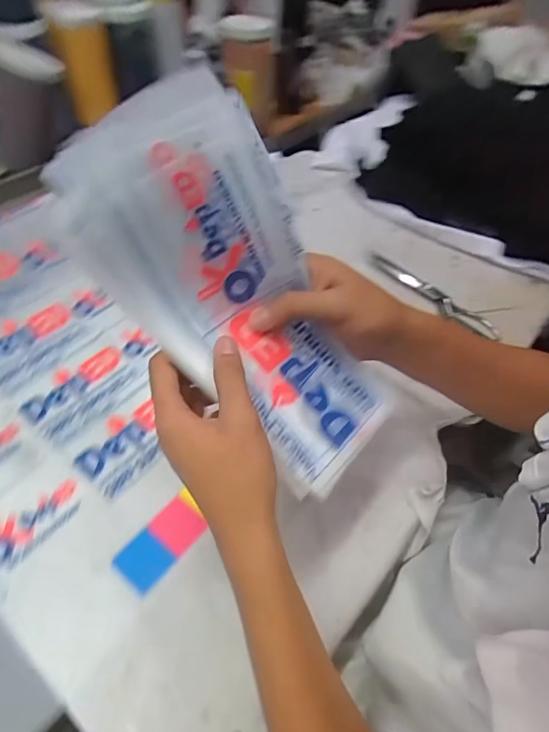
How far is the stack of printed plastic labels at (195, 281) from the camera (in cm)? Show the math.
Edge pixels: (88, 127), (376, 431)
Real span ≈ 29.6 cm
Apparent span = √((376 - 88)² + (431 - 127)²) = 419 px
Focal length ≈ 410 px
Depth = focal length · real span / apparent span = 410 · 29.6 / 419 = 29.0 cm
